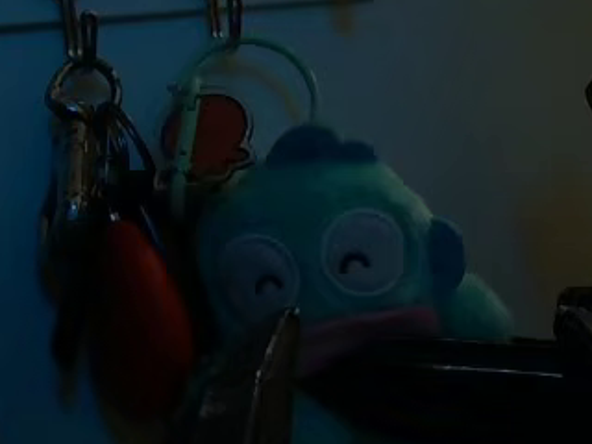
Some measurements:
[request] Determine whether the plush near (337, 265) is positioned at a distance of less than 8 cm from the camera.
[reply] No.
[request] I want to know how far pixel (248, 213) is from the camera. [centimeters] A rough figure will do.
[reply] 17 cm.
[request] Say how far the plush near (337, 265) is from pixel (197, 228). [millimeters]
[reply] 35 mm.
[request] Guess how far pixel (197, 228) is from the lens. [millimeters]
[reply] 178 mm.
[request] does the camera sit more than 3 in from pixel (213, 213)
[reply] Yes.
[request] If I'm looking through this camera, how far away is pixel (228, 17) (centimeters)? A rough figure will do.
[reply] 22 cm.
